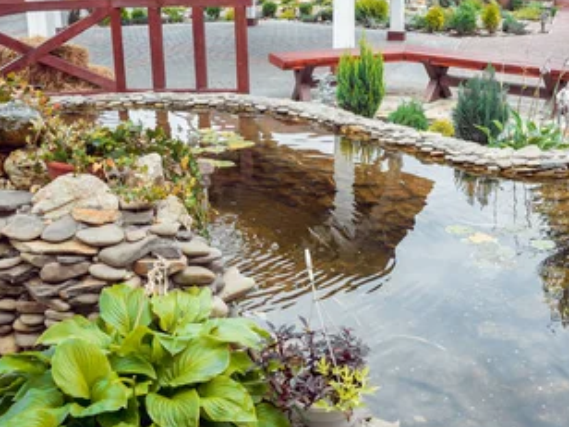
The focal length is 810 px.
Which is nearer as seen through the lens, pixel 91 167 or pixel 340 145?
pixel 91 167

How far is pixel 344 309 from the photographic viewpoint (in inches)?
185

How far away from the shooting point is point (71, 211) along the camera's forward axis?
4.07 meters

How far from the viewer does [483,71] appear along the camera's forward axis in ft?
28.2

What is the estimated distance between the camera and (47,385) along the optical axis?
3075mm

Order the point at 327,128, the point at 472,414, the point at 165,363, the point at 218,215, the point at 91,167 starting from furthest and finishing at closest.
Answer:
the point at 327,128 > the point at 218,215 > the point at 91,167 > the point at 472,414 > the point at 165,363

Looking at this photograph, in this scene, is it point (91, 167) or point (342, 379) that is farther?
point (91, 167)

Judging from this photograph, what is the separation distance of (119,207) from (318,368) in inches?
57.3

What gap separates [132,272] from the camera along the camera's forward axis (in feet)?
12.6

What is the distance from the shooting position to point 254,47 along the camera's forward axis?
1424 cm

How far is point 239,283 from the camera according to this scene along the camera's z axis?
408 cm

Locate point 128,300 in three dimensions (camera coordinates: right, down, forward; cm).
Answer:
(-63, 36, 341)

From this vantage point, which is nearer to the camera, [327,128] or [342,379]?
[342,379]

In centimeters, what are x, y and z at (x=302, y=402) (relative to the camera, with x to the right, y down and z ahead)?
(7, 76, 328)

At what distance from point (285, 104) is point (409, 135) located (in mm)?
1988

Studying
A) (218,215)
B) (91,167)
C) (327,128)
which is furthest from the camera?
(327,128)

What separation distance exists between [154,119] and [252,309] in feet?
15.9

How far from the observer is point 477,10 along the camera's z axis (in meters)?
17.1

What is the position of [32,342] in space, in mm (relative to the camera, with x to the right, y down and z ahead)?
(-1181, 610, 3963)

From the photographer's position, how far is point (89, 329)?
128 inches

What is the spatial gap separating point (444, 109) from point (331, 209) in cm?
388

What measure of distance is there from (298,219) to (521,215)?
1701 millimetres

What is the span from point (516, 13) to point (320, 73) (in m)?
9.15
